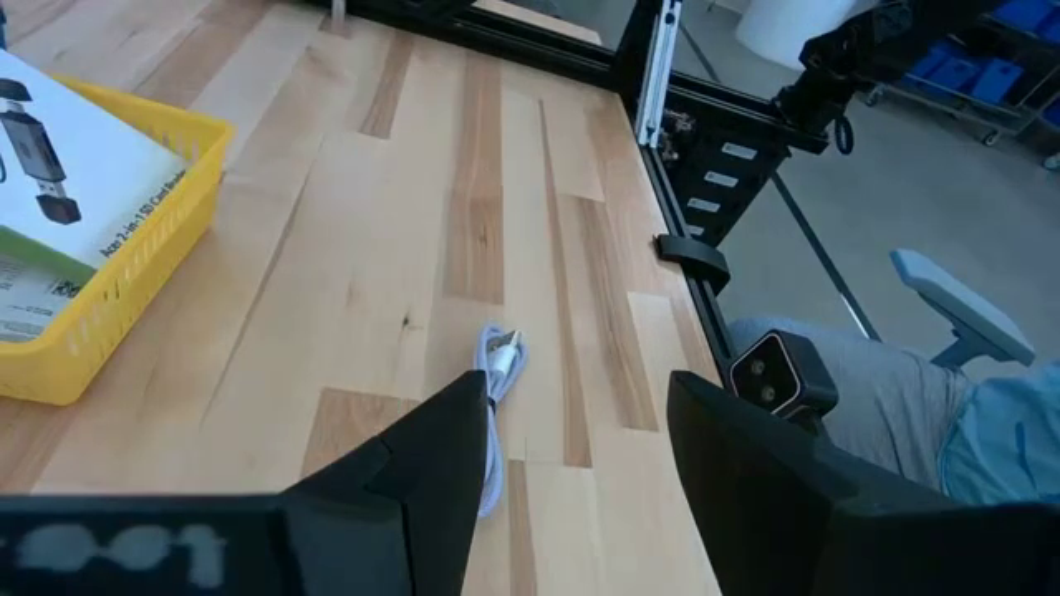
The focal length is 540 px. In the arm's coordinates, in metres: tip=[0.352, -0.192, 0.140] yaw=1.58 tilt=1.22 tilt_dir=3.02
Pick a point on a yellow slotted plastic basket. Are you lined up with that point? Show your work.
Yellow slotted plastic basket: at (50, 365)
Where the gripper would land, going straight down: below the picture
Error right in the picture ≈ -0.153 m
Error up in the picture ≈ 0.054 m
Picture right, in the arm's axes = (cos(yaw), sin(yaw)) = (cos(1.58), sin(1.58)) = (-0.009, 1.000)
Picture up, in the arm's axes = (-sin(yaw), cos(yaw)) = (-1.000, -0.009)
Move = error right × picture right + error up × picture up = -0.153 × (-0.009, 1.000) + 0.054 × (-1.000, -0.009) = (-0.053, -0.153) m
Target = tip + move = (0.352, -0.192) + (-0.053, -0.153) = (0.299, -0.345) m
Length of the move = √((-0.053)² + (-0.153)²) = 0.162 m
Lined up (within 0.02 m)? 0.162 ≥ 0.02, so no
